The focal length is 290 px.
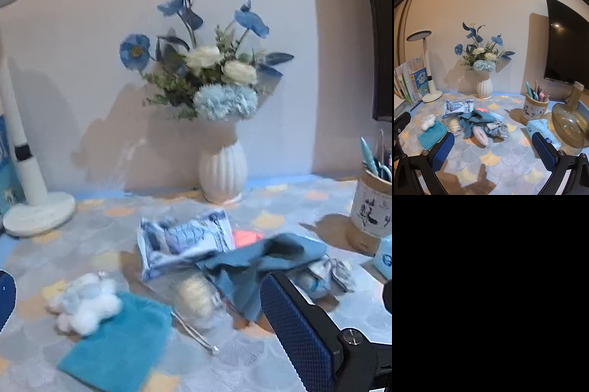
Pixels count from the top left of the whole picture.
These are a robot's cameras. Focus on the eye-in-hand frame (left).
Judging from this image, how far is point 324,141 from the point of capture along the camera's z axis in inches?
24.55

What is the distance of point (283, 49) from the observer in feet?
1.695

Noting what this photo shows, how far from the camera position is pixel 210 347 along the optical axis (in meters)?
0.288

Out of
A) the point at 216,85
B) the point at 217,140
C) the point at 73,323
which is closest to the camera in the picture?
the point at 73,323

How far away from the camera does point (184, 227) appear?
0.365 meters

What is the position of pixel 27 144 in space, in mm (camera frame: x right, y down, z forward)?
(-327, -102, 503)

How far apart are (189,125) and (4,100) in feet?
1.198

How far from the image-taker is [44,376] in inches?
9.40

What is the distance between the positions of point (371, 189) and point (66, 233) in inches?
19.29

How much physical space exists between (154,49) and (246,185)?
32.6 centimetres

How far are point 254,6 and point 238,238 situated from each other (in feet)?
1.387

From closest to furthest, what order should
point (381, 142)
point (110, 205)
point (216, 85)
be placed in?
point (381, 142) < point (216, 85) < point (110, 205)

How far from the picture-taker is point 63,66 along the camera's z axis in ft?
1.594

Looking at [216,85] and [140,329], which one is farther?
[216,85]

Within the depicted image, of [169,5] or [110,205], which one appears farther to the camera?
[110,205]

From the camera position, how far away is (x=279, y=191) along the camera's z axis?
585mm

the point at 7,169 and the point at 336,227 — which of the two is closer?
the point at 336,227

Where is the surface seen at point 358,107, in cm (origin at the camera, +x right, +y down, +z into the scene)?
(38.9, -19.6, 59.2)

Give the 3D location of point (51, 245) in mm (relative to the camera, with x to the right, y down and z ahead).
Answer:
(-236, 84, 439)

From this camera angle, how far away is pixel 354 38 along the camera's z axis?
51.4cm

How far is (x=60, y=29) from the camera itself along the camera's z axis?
44.8cm

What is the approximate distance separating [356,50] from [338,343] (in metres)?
0.664

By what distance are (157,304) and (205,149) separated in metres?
0.300
